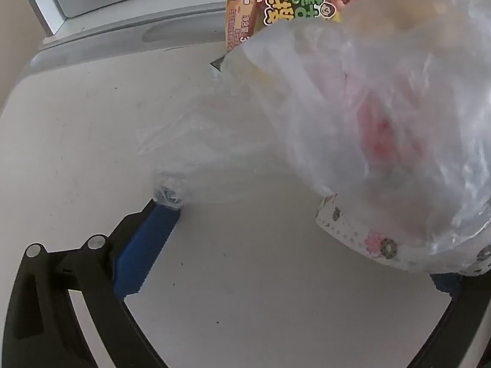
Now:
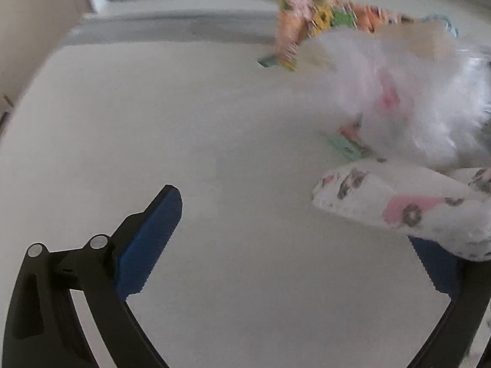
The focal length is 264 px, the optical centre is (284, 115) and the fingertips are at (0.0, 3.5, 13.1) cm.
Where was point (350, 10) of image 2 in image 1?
out of view
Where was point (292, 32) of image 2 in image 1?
[242, 22]
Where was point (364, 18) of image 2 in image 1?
out of view
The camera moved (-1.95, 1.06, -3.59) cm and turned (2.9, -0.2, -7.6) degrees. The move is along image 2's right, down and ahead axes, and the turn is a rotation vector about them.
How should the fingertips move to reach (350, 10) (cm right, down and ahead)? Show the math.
In image 1: out of view, so can't triangulate
Estimated depth ~ 16.5 cm
Right of the camera ~ 4.5 cm
Down from the camera ~ -7.1 cm
Offset = (right, down, depth) - fingertips = (4.5, -7.1, 16.5) - (0.0, 3.5, 13.1) = (4.5, -10.6, 3.4) cm
Would the fingertips close on that exact spot? no
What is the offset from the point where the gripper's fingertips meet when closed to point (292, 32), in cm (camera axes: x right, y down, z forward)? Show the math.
In image 1: (242, 22)
Lens distortion: small
Corrected for the turn = (242, 22) rotated by (-2.9, 0.2, 7.6) degrees = (255, 32)
Parallax in x = 255 - 292 = -37 px
Pixels from centre = 255 - 284 = -29 px
Depth = (focal length * move right - pixels from centre * move ahead) / parallax = (264 * (-1.95) - (-29) * (-3.59)) / (-37) = (-514.8 - 104.11) / (-37) = -618.91 / (-37) = 16.7 cm
Right of the camera = (x - centre x) * depth / focal length = (292 - 284) * 16.7 / 264 = 0.5 cm
Down from the camera = (y - centre y) * depth / focal length = (32 - 115) * 16.7 / 264 = -5.3 cm
Offset = (right, down, depth) - fingertips = (0.5, -5.3, 16.7) - (0.0, 3.5, 13.1) = (0.5, -8.8, 3.6) cm
Would the fingertips close on that exact spot? no
